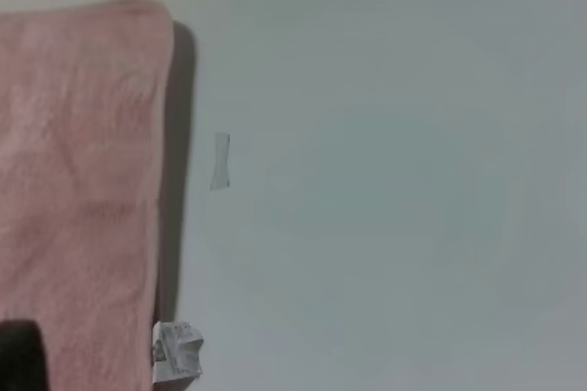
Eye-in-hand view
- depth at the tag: 16 inches
